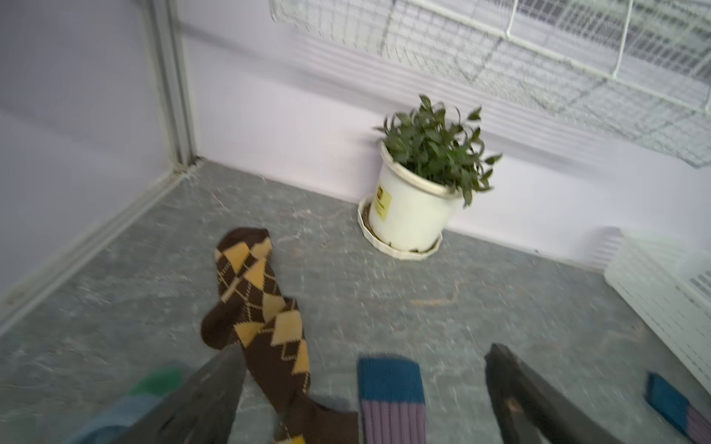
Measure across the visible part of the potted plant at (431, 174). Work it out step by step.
Real span ≈ 15.1 cm
Edge pixels: (381, 170), (489, 179)
Span in pixels = √((489 − 381)² + (179 − 170)²) = 108 px
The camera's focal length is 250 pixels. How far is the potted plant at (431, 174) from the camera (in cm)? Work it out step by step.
Distance = focal length × real span ÷ span in pixels = 250 × 15.1 ÷ 108 = 35.0 cm
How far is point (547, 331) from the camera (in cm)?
39.1
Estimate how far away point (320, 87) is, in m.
0.434
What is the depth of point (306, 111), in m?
0.457
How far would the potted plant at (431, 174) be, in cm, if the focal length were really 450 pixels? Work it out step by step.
Distance = focal length × real span ÷ span in pixels = 450 × 15.1 ÷ 108 = 62.9 cm
